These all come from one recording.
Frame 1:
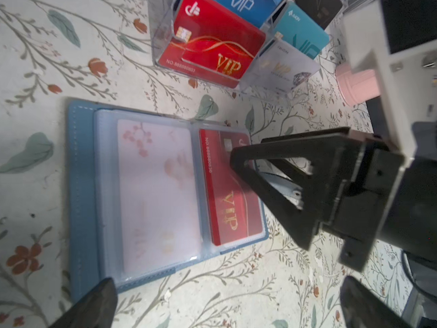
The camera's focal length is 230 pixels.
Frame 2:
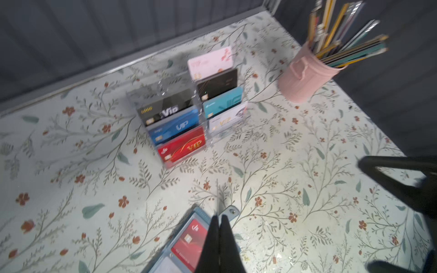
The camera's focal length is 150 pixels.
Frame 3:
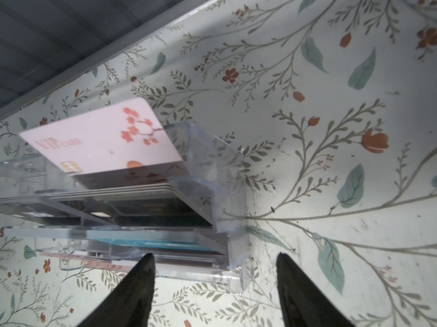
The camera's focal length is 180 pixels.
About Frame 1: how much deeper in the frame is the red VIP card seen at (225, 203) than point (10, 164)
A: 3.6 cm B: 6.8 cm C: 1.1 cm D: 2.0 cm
B
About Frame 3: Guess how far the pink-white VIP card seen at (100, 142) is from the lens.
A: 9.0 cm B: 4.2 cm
A
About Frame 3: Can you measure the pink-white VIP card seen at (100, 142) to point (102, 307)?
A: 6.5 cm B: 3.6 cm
A
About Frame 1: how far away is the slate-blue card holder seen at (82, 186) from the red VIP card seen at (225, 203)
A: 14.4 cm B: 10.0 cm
B
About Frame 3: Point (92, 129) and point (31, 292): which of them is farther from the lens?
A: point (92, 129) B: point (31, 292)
B
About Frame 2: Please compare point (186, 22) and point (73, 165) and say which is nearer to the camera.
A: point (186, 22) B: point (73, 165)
B
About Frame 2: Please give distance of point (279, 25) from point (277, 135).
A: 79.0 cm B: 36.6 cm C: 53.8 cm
B
